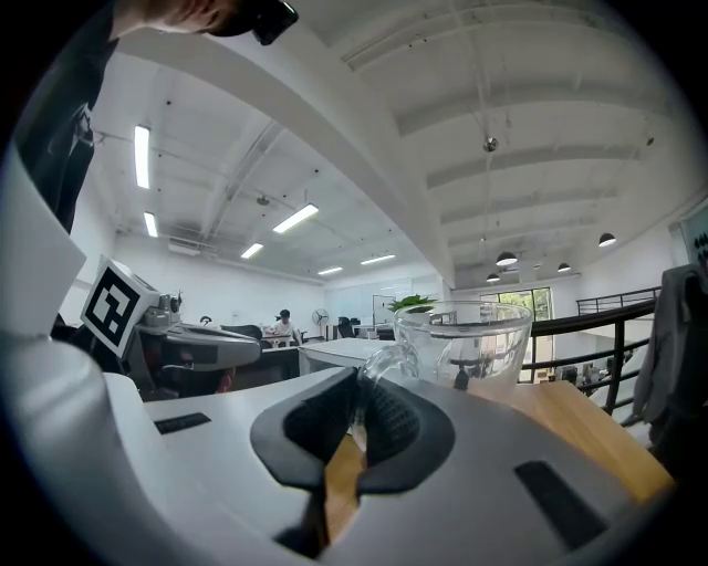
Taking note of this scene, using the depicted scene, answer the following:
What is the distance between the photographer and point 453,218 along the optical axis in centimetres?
423.4

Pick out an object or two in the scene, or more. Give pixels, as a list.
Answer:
- cup (465, 337)

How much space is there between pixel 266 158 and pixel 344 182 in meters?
1.637

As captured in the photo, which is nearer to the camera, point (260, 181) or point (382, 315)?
point (260, 181)

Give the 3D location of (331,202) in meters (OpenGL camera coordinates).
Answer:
(-0.657, 2.078, -3.915)

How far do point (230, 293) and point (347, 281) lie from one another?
4553mm

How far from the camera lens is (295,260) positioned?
21.870 feet

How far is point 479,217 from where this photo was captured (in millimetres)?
3924

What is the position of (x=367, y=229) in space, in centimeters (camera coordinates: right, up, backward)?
(34.2, 186.1, -535.7)

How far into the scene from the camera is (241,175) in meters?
2.396

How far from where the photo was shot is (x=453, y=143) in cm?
218.7

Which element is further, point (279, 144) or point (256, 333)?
point (279, 144)

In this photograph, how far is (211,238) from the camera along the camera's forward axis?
14.453 feet

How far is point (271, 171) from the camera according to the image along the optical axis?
2665 mm

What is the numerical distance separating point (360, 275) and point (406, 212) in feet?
17.093

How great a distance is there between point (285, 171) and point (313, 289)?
522.1 centimetres

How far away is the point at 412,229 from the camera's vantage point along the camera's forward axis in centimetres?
215.9

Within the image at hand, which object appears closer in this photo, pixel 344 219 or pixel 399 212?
pixel 399 212
